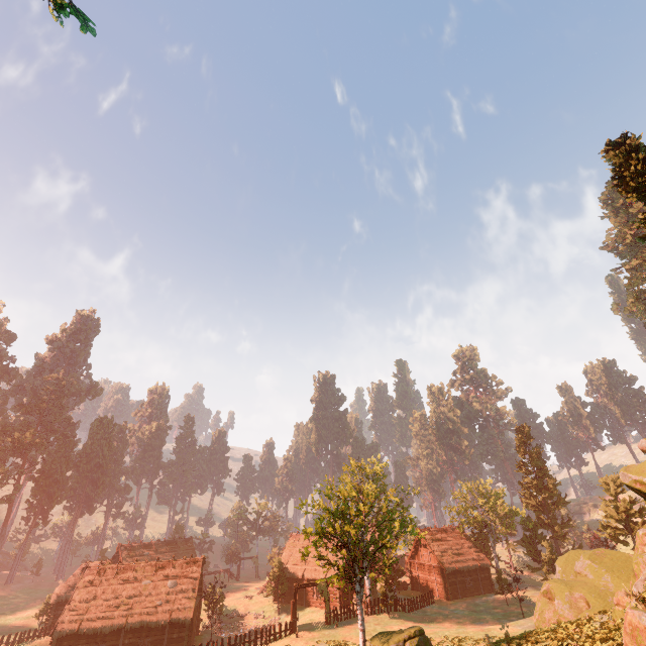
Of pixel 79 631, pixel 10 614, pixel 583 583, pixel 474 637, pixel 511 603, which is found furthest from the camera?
pixel 10 614

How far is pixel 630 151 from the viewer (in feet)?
66.5

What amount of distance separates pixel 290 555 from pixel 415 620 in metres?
20.8

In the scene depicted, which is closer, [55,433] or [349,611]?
[349,611]

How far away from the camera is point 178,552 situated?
54812 mm

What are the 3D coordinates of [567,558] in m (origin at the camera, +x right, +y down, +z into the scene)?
(21.41, 20.61, 28.25)

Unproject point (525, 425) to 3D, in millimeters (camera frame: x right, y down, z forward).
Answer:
(38025, 19249, 60688)

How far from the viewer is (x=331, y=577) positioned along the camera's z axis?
17.3 metres

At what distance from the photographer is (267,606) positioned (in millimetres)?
45875

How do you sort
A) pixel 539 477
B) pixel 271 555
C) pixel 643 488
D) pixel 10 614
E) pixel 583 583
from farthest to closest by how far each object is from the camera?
pixel 271 555 > pixel 539 477 > pixel 10 614 > pixel 583 583 > pixel 643 488

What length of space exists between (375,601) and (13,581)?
212 feet

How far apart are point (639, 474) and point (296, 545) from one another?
1921 inches

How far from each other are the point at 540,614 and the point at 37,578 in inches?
3330

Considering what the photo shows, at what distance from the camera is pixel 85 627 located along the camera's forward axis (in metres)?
30.8

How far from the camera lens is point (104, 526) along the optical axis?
73062 millimetres

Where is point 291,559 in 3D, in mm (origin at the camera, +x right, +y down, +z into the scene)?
(-4780, 35587, 48562)

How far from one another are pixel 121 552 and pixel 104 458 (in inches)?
1076

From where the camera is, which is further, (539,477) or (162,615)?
(539,477)

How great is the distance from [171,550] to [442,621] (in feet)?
143

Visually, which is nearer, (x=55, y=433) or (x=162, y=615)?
(x=162, y=615)

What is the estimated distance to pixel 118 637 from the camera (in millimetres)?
31188

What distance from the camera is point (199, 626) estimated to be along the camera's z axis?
38.3 m

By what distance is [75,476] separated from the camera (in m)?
67.4
